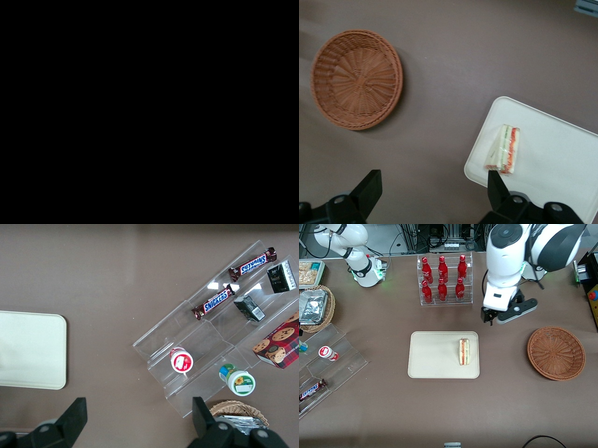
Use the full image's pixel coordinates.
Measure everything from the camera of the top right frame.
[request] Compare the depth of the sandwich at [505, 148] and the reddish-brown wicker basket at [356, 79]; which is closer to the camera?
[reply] the sandwich
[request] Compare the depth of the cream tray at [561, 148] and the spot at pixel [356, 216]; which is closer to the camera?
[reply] the spot at pixel [356, 216]
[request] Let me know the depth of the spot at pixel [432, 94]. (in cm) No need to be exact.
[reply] 55 cm
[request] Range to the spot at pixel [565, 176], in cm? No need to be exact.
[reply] 51 cm
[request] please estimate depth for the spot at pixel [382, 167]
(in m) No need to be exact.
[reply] 0.57 m
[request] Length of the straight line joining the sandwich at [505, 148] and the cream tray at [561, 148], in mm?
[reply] 179 mm
